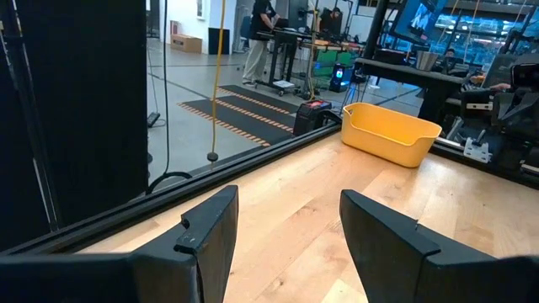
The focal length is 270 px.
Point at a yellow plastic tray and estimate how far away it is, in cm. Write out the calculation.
Location: (386, 139)
Edges: (343, 119), (429, 148)
Size in the image = √((429 − 343)² + (148 − 119)²) = 91 px
True size ≈ 18.4 cm
Depth = focal length × true size / size in the image = 270 × 18.4 / 91 = 54.6 cm
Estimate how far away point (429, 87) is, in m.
1.192
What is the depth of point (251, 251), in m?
0.302
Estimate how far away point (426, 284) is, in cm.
5.9
